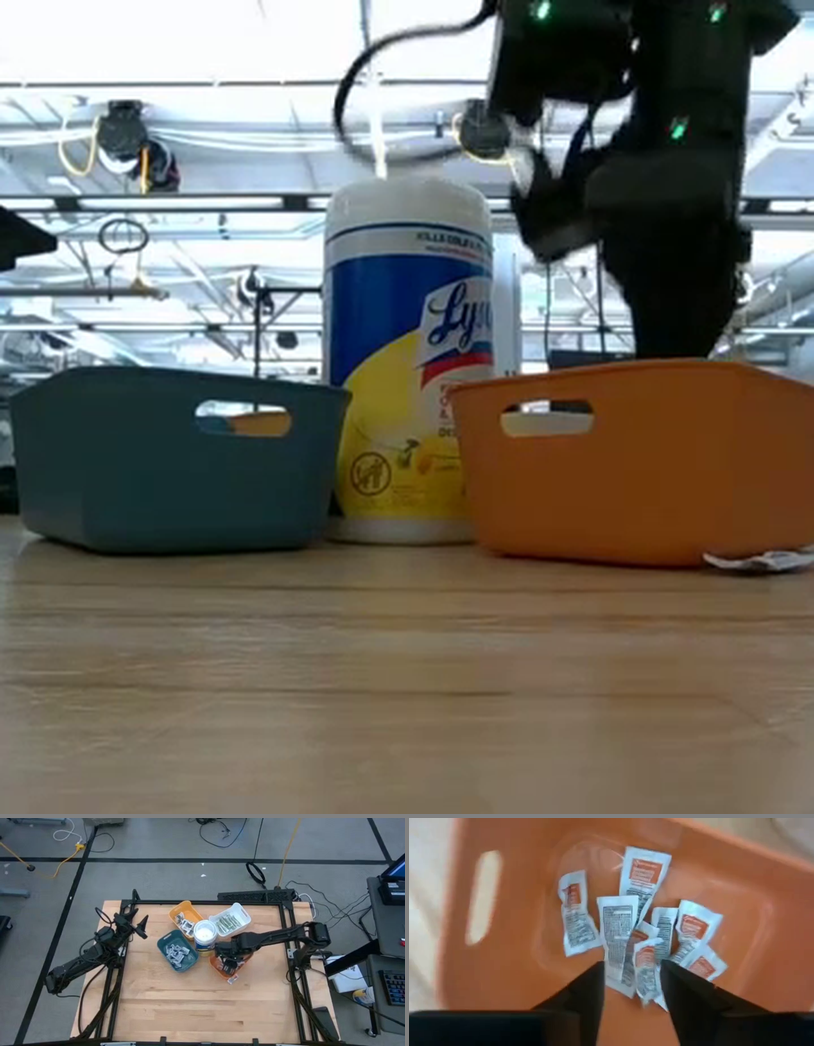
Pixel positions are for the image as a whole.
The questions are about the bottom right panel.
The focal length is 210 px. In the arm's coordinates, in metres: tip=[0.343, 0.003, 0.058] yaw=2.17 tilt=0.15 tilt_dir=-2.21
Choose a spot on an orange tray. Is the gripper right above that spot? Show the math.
Orange tray: pixel (504, 977)
Spot straight below the gripper: (629, 941)
Error right in the image ≈ -0.082 m
Error up in the image ≈ -0.015 m
Image right, in the arm's axes = (cos(yaw), sin(yaw)) = (cos(2.17), sin(2.17)) = (-0.564, 0.826)
Image up, in the arm's axes = (-sin(yaw), cos(yaw)) = (-0.826, -0.564)
Move = error right × image right + error up × image up = -0.082 × (-0.564, 0.826) + (-0.015) × (-0.826, -0.564) = (0.059, -0.059) m
Goal = tip + move = (0.343, 0.003) + (0.059, -0.059) = (0.402, -0.056) m
Length of the move = √(0.059² + (-0.059)²) = 0.083 m
Lined up (within 0.02 m)? 0.083 ≥ 0.02, so no
